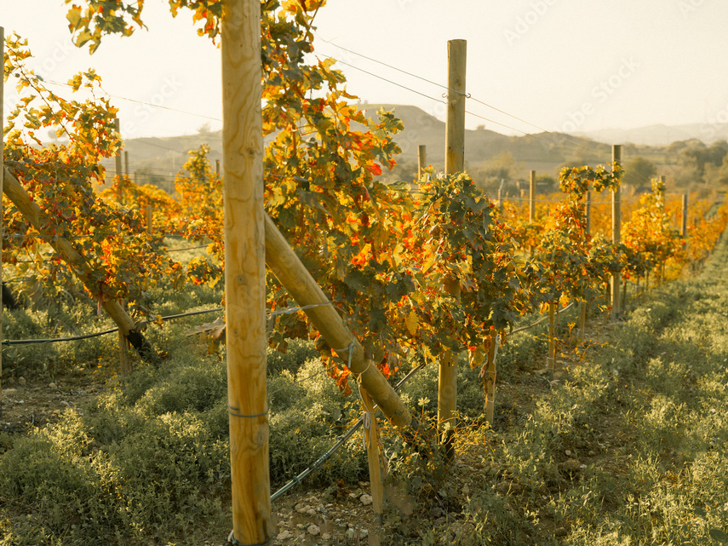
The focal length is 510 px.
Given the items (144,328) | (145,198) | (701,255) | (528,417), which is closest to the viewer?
(528,417)

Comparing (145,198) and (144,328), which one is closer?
(144,328)

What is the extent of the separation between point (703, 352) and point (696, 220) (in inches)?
821

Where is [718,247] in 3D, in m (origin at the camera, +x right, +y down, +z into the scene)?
(23.57, -1.71, 34.02)

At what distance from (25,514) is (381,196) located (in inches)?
124

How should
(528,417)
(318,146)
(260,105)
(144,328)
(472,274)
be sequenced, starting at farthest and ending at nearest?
1. (144,328)
2. (528,417)
3. (472,274)
4. (318,146)
5. (260,105)

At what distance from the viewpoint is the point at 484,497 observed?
142 inches

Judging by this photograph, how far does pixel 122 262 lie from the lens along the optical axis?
5.61m

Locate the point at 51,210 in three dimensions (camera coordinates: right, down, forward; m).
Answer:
(-3.18, -0.63, 5.11)

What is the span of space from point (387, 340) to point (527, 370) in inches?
183

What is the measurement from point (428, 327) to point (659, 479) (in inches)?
87.0

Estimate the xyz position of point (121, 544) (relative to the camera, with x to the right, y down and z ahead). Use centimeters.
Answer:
(-152, 170, 315)

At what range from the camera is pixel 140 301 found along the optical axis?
5864mm

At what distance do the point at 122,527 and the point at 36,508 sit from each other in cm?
65

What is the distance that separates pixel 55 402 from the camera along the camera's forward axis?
5414mm

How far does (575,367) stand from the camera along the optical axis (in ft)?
21.7

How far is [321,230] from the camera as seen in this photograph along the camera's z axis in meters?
2.77

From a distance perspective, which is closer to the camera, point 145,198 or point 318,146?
point 318,146

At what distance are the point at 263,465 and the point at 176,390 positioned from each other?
339cm

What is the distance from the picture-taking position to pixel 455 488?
12.5ft

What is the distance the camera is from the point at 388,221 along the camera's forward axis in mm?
3535

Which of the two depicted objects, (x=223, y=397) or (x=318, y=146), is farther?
(x=223, y=397)

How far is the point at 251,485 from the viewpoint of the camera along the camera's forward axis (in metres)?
2.03
